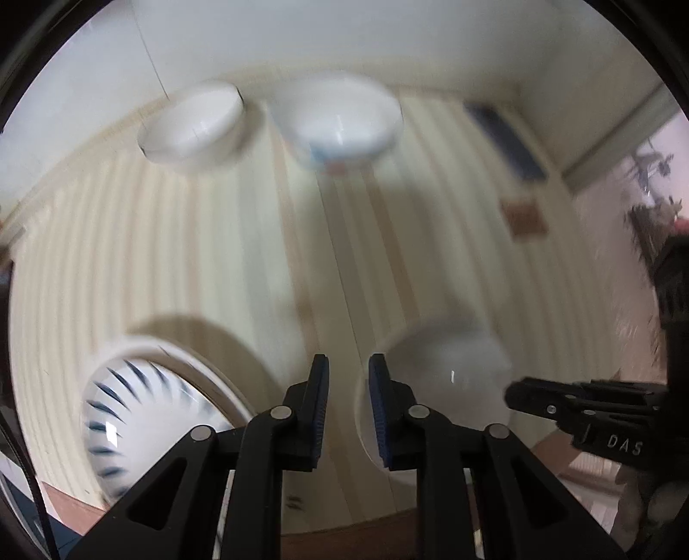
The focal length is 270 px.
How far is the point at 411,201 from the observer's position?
25.5cm

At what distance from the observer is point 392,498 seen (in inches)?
7.24

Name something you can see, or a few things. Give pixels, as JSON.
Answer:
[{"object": "blue-striped plate", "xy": [128, 413]}]

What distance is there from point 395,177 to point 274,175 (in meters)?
0.128

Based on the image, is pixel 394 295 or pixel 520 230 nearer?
pixel 394 295

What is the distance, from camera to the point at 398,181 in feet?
0.853

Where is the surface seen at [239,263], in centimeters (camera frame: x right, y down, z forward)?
(-9.6, -2.4, 22.2)

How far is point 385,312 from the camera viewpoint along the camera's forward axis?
0.225 m

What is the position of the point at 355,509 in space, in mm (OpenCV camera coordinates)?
(8, 199, 179)

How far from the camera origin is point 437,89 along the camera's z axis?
0.312 m

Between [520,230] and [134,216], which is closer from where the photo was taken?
[134,216]

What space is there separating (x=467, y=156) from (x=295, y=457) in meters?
0.357

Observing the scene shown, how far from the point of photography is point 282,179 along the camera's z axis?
0.247 meters

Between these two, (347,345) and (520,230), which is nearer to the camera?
(347,345)

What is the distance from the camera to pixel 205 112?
0.684 ft

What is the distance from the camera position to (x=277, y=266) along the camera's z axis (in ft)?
0.739

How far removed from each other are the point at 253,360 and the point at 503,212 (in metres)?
0.313

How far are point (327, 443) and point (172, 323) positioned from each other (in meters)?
0.173
